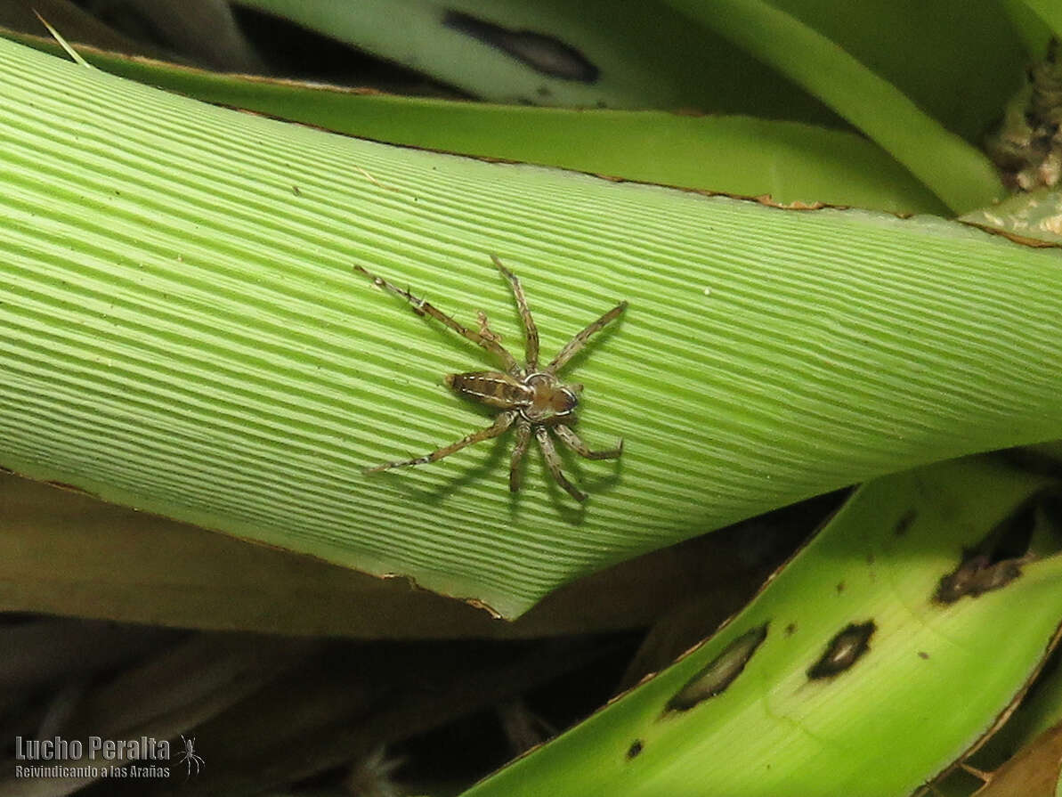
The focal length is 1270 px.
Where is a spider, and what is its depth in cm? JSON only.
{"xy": [515, 389], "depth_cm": 11.4}
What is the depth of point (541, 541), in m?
0.111
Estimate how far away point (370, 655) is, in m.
0.166
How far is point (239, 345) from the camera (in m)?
0.097
